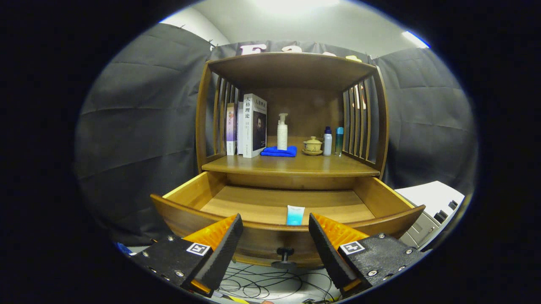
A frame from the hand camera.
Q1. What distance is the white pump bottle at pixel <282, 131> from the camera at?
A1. 56.6 cm

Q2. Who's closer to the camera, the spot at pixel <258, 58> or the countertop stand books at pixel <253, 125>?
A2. the spot at pixel <258, 58>

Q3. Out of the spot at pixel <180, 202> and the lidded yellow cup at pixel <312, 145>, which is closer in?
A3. the spot at pixel <180, 202>

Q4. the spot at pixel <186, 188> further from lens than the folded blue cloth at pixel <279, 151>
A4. no

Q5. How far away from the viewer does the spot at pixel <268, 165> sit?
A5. 40.0 cm

